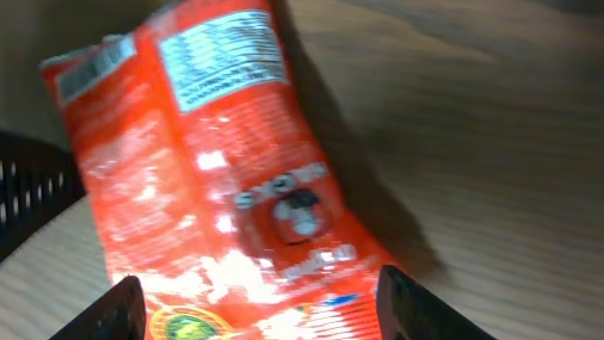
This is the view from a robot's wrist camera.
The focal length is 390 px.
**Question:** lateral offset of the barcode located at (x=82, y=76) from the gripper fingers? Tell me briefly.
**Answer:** Estimate: 6.9 cm left.

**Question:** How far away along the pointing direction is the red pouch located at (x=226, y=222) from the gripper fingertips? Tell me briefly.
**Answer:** Approx. 4.3 cm.

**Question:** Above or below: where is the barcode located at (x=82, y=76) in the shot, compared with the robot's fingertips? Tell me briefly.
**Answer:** In the shot, the barcode located at (x=82, y=76) is above the robot's fingertips.

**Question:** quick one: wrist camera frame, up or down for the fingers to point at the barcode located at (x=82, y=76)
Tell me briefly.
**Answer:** Up, in its own frame.

